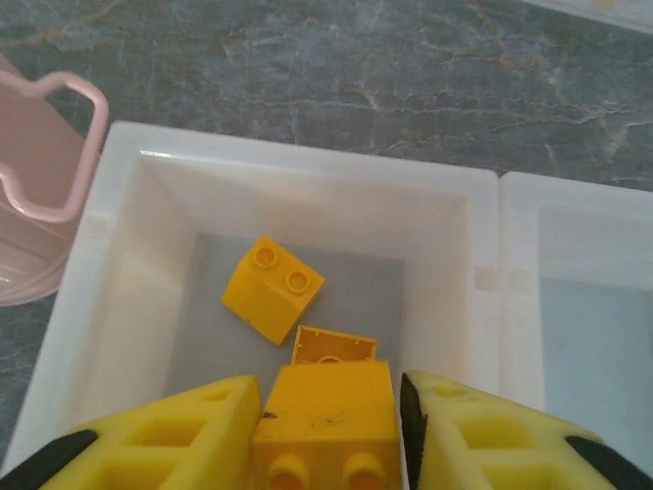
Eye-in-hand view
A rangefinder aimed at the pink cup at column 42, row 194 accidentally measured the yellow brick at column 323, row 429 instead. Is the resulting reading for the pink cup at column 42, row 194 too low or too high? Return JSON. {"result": "too low"}
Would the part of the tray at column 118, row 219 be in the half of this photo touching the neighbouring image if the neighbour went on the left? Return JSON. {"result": "yes"}
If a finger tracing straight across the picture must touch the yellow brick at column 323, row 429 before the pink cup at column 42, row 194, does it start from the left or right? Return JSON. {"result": "right"}
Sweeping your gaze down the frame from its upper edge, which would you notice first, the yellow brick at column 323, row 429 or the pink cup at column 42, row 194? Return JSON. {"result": "the pink cup"}
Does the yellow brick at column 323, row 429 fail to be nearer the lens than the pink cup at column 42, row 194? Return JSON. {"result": "no"}
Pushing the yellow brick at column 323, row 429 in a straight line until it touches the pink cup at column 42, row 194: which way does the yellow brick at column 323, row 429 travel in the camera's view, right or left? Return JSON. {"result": "left"}
